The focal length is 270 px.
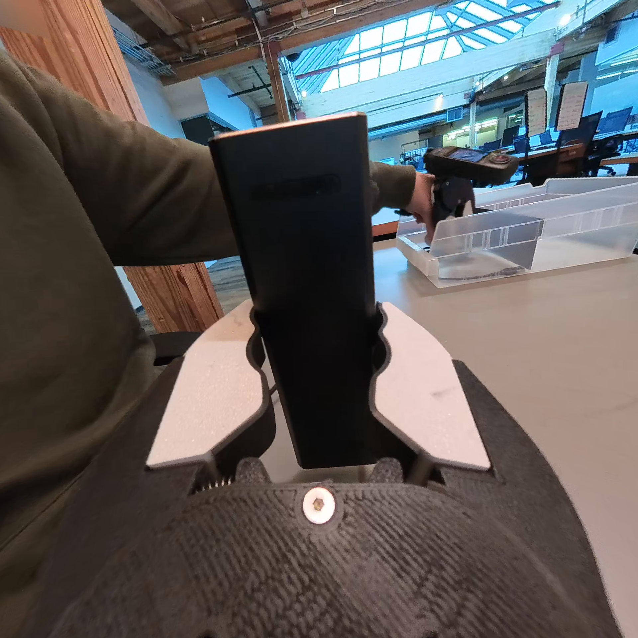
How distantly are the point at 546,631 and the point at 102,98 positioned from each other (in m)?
0.988

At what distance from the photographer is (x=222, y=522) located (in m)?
0.048

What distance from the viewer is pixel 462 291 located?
0.387 m

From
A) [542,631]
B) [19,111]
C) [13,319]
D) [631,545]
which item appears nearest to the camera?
[542,631]

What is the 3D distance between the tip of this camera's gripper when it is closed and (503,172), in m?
0.369

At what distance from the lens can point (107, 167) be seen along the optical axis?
0.965ft

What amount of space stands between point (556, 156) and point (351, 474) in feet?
12.145

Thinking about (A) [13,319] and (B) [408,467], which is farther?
(A) [13,319]

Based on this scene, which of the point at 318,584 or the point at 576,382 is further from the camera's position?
the point at 576,382

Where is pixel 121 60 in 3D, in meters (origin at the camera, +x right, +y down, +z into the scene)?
(-0.519, -0.680, 0.705)

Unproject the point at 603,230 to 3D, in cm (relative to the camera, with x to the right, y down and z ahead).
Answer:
(38.3, -11.9, 35.9)

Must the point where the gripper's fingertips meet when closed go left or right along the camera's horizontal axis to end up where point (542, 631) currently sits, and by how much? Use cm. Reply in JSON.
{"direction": "right", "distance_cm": 3.1}

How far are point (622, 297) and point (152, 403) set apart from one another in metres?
0.445

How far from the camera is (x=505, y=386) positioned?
21.9 centimetres

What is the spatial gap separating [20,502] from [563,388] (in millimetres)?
397

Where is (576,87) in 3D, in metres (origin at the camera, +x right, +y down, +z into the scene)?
(2.079, -1.869, 2.165)

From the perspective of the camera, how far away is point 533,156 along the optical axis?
2.552 meters

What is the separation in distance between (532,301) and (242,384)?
379mm

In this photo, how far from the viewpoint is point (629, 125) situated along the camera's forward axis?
174.37 inches

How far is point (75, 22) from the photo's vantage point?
0.590m

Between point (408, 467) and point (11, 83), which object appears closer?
point (408, 467)

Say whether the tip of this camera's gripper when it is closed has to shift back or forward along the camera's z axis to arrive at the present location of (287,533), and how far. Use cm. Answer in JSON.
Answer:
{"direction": "back", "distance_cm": 9.8}

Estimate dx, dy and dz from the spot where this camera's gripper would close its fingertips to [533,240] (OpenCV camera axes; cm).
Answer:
(29.6, -10.1, 22.5)

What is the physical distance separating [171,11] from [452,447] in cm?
579.3

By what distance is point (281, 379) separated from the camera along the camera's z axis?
0.402 feet

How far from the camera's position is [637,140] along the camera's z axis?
3.936 metres

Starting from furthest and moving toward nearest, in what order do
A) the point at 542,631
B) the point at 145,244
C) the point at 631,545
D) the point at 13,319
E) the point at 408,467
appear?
the point at 145,244 → the point at 13,319 → the point at 631,545 → the point at 408,467 → the point at 542,631
